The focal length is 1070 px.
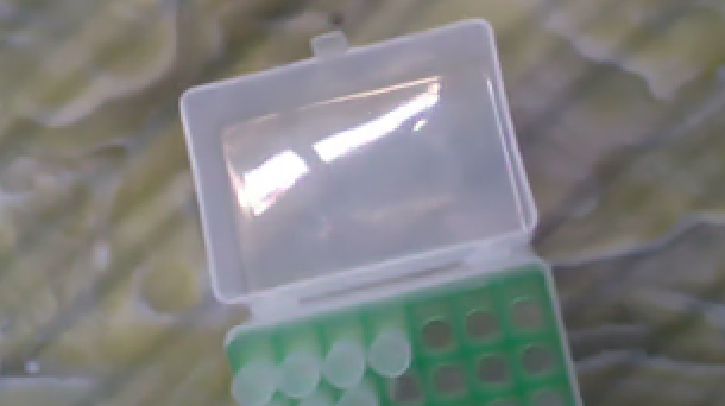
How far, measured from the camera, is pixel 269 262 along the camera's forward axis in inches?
20.91

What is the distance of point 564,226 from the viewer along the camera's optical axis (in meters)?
0.518

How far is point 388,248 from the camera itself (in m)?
0.526

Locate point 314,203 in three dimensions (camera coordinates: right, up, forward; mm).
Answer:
(-23, 0, 524)

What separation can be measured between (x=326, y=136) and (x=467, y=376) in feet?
0.542

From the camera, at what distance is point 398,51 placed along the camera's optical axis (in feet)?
1.418

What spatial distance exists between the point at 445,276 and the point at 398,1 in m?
0.169

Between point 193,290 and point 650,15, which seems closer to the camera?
point 650,15

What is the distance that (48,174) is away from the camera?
538mm

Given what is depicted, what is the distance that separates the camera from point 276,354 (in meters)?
0.398

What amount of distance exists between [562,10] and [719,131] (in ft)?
0.311

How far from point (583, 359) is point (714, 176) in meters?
0.110

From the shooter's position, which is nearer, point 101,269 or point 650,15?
point 650,15

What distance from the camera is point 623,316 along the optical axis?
520mm

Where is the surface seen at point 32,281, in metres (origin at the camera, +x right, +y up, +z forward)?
(-0.163, -0.039, 0.545)

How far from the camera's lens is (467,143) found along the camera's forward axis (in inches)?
20.29

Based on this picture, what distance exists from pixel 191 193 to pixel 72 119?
0.219 ft

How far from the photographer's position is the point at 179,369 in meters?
0.544

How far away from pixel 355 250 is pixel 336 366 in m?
0.144

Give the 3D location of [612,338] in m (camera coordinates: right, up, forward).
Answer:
(0.123, -0.067, 0.522)
